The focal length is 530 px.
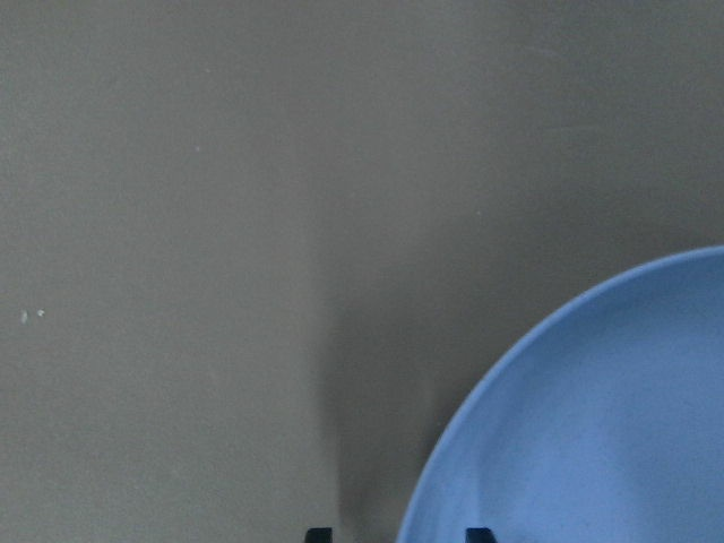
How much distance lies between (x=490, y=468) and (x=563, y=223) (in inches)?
3.22

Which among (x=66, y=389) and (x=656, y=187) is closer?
(x=66, y=389)

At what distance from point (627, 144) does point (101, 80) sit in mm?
171

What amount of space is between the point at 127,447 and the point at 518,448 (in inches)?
4.63

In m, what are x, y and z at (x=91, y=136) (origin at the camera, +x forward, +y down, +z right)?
(0.160, -0.042, -0.083)

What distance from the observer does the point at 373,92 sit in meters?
0.17

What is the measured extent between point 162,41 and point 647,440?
19.7cm

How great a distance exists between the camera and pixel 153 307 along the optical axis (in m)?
0.16

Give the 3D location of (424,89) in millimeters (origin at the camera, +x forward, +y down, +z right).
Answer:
(171, -60, 20)

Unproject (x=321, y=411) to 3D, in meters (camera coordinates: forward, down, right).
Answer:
(0.163, 0.042, -0.013)

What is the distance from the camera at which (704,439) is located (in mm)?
168

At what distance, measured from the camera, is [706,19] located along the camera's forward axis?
0.18 metres

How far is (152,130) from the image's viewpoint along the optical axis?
16.2 cm

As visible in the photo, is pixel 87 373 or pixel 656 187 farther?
pixel 656 187

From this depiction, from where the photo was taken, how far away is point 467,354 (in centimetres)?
16.8

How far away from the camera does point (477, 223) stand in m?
0.17

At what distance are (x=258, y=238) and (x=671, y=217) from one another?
0.451ft

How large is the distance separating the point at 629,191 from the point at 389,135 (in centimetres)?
8.3

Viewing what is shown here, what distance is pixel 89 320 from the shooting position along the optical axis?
0.16 metres

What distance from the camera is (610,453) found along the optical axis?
0.16m

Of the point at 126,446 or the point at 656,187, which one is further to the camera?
the point at 656,187
